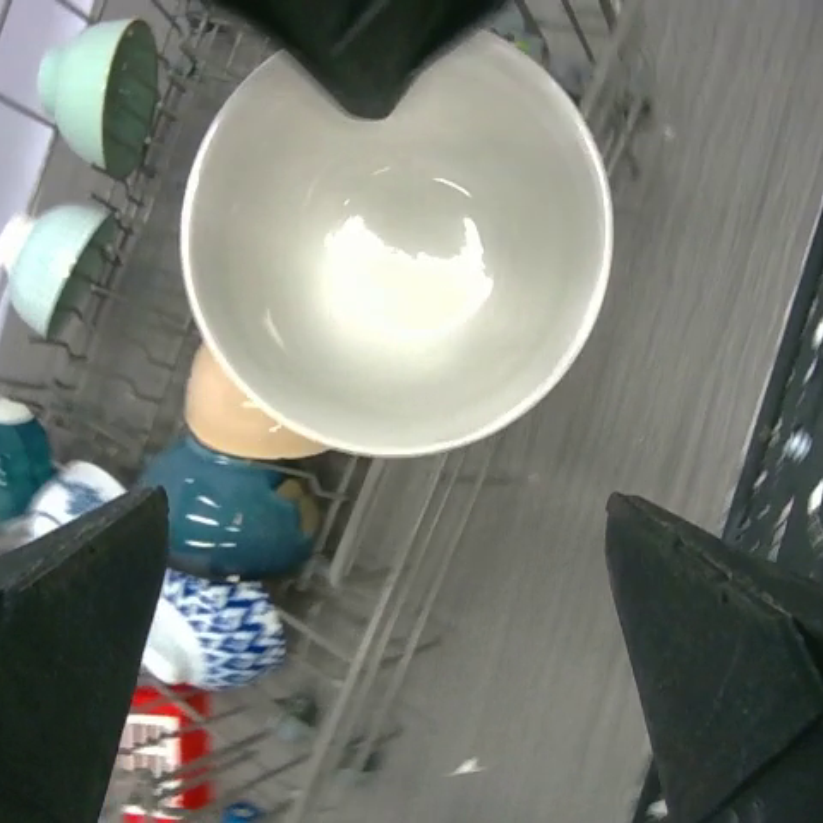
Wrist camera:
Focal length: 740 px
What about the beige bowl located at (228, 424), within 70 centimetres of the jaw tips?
yes
